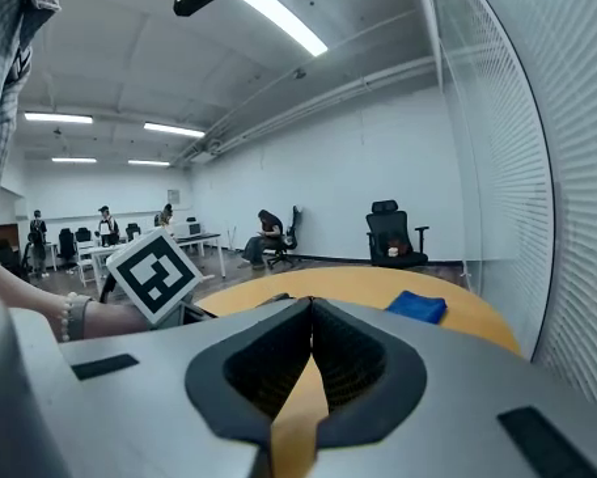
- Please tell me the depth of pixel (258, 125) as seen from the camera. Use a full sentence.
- Relative to the camera, pixel (258, 125) sits at a depth of 3.33 m.
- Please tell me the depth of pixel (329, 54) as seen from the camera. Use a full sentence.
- Relative to the camera, pixel (329, 54) sits at a depth of 2.06 m.
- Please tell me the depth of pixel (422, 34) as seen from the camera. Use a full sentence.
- Relative to the camera, pixel (422, 34) sits at a depth of 1.48 m.
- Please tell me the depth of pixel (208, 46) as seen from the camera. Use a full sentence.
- Relative to the camera, pixel (208, 46) sits at a depth of 2.02 m.
